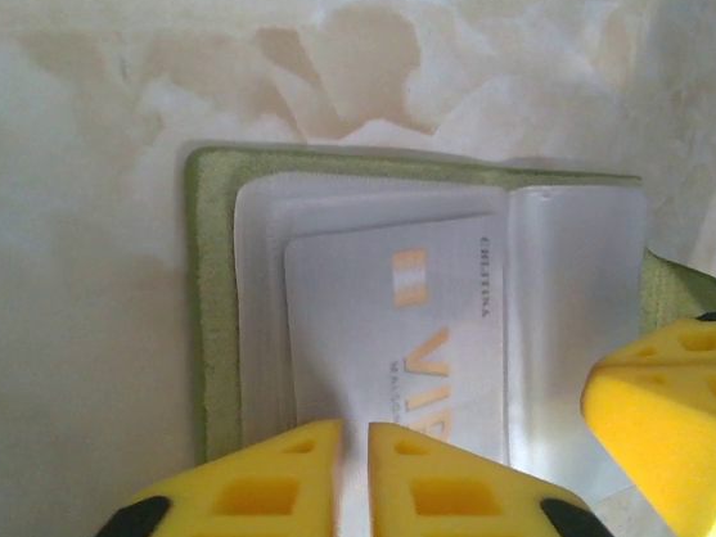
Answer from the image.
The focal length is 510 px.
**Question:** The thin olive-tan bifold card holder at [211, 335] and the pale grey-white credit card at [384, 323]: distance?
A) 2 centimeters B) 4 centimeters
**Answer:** B

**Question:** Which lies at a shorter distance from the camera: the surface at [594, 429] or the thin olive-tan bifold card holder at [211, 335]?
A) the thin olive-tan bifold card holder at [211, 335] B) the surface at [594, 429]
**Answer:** A

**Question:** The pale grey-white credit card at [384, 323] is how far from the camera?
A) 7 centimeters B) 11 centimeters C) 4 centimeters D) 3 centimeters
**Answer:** B

